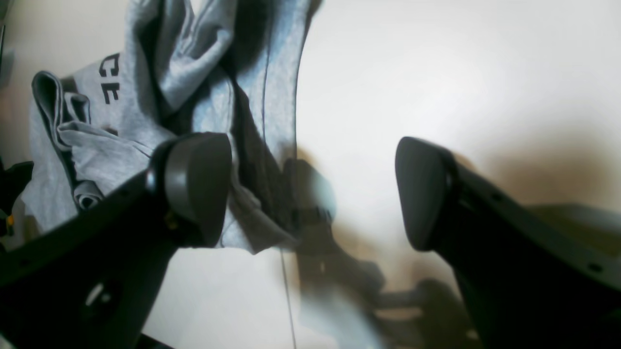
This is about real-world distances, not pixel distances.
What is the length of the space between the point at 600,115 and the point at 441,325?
98 millimetres

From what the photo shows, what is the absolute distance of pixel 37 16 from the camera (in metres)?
0.352

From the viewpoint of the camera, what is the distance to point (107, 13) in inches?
9.70

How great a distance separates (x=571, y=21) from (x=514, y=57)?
0.018 m

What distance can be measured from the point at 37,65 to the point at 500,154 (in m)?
0.558

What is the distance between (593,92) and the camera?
0.084 m

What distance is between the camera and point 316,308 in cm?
15.3

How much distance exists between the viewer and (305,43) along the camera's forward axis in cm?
13.7

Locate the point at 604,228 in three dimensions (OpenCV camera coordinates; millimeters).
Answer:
(96, 18, 85)

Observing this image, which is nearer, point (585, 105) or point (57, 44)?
point (585, 105)

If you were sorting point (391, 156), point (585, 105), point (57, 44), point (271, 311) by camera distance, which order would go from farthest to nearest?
point (57, 44) → point (271, 311) → point (391, 156) → point (585, 105)

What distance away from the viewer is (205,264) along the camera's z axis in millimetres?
206

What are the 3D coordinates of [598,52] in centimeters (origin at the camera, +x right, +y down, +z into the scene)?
(9.1, -3.9, 8.2)

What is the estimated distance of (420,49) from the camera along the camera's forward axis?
108mm

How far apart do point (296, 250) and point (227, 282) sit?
0.074 m

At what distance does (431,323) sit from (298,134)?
4.36 inches

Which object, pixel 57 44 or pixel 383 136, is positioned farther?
pixel 57 44

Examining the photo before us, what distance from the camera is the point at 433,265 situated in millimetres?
116

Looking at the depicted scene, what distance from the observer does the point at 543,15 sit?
8.8 cm

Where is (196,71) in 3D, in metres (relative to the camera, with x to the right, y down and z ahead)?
(-0.062, -0.056, 0.143)

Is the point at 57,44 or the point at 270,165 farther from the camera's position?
the point at 57,44

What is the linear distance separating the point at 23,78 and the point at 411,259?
61.9cm

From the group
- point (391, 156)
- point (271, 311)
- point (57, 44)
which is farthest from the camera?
point (57, 44)
